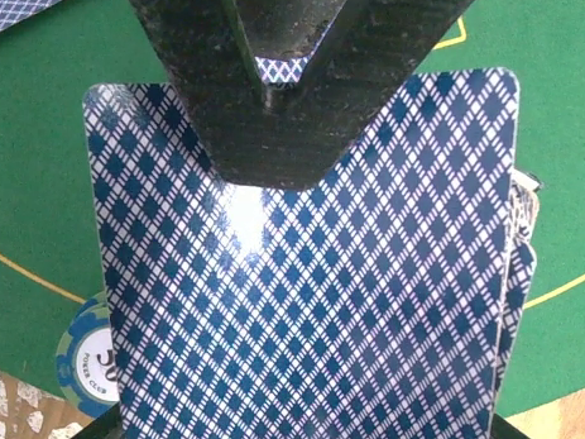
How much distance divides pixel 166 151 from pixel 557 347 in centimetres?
16.7

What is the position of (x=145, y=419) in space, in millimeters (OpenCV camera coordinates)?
(-23, 31, 75)

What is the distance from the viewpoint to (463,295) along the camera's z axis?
66mm

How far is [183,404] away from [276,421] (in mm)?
15

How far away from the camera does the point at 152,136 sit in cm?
6.7

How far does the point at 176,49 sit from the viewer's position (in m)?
0.052

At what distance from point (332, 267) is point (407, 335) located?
0.014 metres

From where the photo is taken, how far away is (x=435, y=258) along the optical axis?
0.066 m

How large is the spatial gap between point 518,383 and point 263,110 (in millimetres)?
164

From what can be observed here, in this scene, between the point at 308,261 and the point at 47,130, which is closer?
the point at 308,261

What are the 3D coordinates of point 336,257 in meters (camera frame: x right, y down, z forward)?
(0.006, 0.005, 0.070)

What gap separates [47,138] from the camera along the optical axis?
0.178m

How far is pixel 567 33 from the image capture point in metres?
0.179

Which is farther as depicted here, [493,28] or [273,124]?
[493,28]

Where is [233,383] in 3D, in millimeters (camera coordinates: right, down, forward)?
(-9, 25, 75)

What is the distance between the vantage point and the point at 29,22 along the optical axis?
7.06 inches

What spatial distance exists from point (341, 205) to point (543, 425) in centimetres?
16.0

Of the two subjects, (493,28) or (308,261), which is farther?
(493,28)

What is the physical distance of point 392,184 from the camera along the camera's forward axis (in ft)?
0.218

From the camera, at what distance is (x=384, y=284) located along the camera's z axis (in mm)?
69
